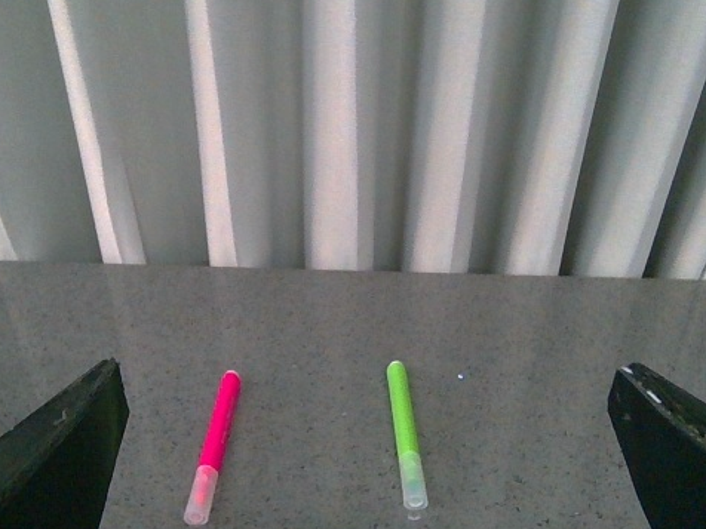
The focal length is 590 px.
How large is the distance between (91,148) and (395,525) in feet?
1.465

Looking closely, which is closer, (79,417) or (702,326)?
(79,417)

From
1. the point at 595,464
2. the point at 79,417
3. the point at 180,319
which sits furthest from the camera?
the point at 180,319

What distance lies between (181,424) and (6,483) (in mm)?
408

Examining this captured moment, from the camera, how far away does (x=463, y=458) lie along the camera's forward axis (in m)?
0.436

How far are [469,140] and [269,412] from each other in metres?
0.320

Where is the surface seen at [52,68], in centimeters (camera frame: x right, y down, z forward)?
(-30.7, -20.1, 57.5)

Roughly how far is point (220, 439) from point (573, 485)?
0.249m

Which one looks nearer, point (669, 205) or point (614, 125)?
point (614, 125)

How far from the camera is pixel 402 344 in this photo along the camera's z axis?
21.71 inches

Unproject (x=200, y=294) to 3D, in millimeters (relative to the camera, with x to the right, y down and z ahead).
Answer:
(-160, 31, 611)

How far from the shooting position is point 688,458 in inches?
3.29

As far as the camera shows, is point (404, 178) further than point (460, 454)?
Yes

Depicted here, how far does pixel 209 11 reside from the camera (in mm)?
504

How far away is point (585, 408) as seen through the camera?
0.489 m

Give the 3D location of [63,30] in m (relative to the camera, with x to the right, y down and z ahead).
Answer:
(-0.259, -0.210, 0.501)

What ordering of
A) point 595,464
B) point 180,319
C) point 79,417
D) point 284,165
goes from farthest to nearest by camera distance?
point 284,165 → point 180,319 → point 595,464 → point 79,417

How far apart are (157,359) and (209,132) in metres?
0.224

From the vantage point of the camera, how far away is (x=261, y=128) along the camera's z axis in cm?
60.2

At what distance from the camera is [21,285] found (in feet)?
2.001

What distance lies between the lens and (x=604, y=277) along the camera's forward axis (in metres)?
0.663

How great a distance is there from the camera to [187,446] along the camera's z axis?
433mm

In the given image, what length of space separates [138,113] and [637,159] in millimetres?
502
